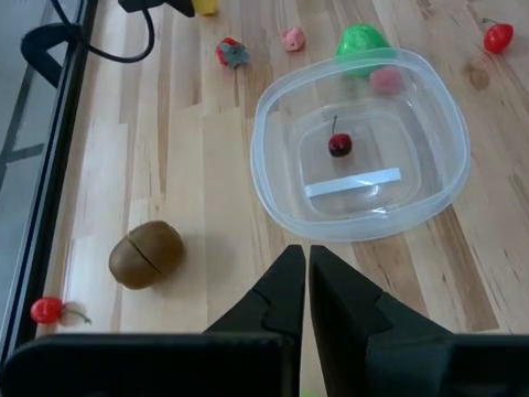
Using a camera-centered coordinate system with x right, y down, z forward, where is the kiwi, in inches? (-4.3, 1.7, 11.8)
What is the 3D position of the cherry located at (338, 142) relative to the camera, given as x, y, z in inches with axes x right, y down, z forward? (2.2, -2.2, 13.3)
